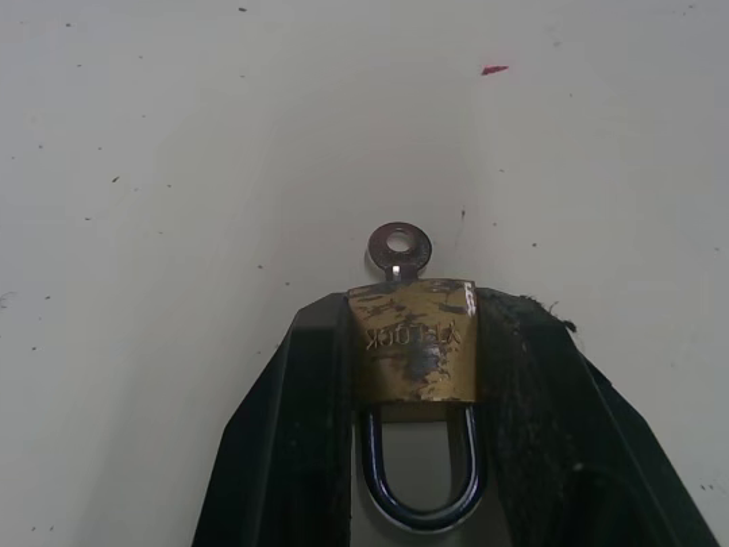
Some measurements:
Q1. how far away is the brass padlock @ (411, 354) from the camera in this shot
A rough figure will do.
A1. 9cm

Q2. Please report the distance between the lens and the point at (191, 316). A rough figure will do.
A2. 11cm

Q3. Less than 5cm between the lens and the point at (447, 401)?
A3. no

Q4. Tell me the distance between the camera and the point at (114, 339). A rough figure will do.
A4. 11cm

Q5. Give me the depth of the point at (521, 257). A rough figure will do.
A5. 11cm

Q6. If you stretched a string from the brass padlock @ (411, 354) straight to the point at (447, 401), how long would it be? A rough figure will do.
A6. 1cm

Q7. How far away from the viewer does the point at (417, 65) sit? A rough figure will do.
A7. 13cm

